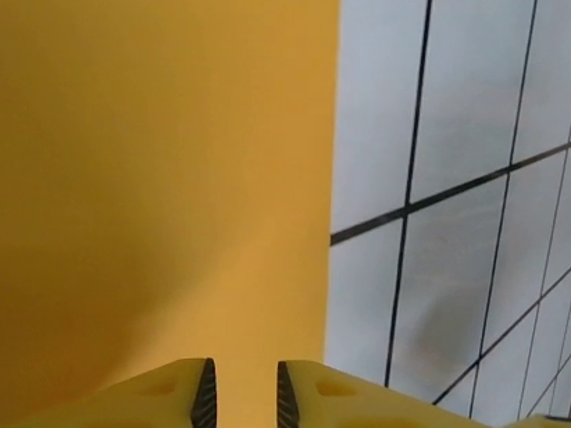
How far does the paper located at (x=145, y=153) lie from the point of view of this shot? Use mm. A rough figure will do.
99 mm
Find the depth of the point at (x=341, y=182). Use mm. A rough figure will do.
155 mm
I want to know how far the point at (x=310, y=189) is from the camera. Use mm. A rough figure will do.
143 mm
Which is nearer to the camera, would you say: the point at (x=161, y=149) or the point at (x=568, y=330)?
the point at (x=161, y=149)
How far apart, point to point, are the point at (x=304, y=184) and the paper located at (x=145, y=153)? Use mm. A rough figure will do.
51 mm
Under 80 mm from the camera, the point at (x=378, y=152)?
nope
